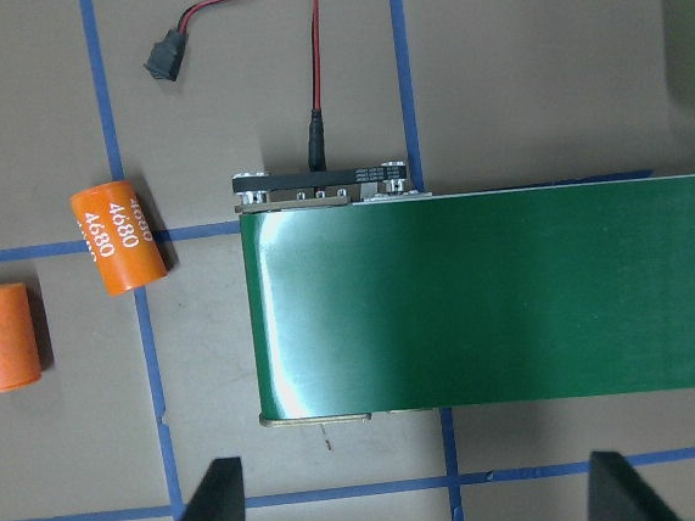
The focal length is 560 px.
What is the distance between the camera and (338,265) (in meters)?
0.389

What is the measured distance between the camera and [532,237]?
14.95 inches

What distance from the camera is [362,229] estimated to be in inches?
15.18

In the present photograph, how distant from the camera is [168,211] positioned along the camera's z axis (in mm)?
469

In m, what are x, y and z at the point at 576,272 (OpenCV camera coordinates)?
(0.156, 0.008, 0.380)

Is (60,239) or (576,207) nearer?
(576,207)

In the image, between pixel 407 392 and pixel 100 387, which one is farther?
pixel 100 387

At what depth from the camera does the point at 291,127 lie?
0.453m

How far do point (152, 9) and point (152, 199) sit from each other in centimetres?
14.8

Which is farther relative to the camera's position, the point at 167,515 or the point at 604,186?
the point at 167,515

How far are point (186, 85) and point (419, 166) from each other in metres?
0.195

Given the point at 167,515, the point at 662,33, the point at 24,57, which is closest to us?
the point at 662,33

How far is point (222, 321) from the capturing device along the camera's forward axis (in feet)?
1.565

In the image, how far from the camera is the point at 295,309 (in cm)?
39.4

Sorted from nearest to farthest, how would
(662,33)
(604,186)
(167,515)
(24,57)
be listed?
(604,186), (662,33), (24,57), (167,515)

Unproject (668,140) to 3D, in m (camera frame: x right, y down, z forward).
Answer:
(0.254, -0.095, 0.438)

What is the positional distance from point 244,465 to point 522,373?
0.255 m

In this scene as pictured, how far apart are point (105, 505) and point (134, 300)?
188 millimetres

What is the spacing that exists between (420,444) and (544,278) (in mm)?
189

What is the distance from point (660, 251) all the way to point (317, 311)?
0.780 ft

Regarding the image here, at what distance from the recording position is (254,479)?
491 millimetres

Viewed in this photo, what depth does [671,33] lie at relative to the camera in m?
0.428

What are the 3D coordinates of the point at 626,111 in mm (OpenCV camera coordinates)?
(219, -117, 437)
